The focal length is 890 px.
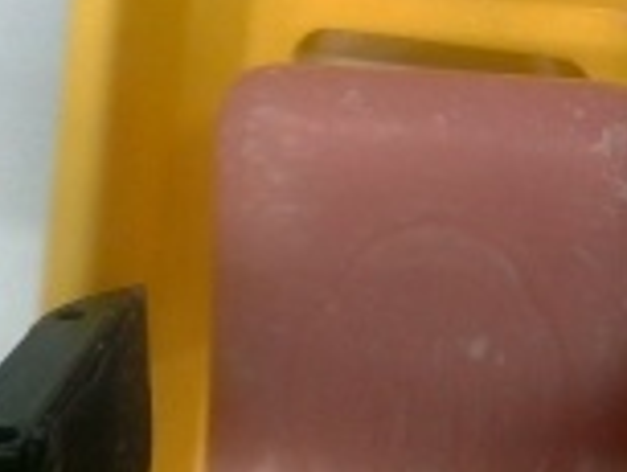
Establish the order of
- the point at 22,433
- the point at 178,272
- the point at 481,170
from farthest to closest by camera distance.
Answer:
the point at 178,272 → the point at 481,170 → the point at 22,433

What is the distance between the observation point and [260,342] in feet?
0.333

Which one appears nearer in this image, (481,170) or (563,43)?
(481,170)

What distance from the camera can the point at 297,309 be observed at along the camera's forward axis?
0.101m

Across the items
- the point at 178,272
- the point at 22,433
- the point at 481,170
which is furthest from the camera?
the point at 178,272

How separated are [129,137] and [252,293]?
0.028 m

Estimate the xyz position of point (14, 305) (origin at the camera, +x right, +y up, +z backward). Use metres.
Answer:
(-0.048, -0.011, -0.144)

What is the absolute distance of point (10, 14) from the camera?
14.2cm

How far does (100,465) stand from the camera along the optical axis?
0.081m

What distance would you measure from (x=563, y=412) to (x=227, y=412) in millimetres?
38

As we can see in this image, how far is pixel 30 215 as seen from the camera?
14.3 centimetres

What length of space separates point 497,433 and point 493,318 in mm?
13

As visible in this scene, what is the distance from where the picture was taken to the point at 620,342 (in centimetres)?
9.9

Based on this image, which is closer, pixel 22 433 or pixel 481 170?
pixel 22 433

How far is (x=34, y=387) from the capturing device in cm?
7.7

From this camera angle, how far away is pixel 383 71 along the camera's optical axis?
10.4cm

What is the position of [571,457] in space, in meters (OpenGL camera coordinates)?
(0.029, -0.025, -0.099)

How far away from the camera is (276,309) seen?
0.101 metres

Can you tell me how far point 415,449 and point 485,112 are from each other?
1.52 inches

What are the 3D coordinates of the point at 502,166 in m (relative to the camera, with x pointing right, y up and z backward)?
(0.021, 0.007, -0.099)

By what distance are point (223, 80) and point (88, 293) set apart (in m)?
0.037
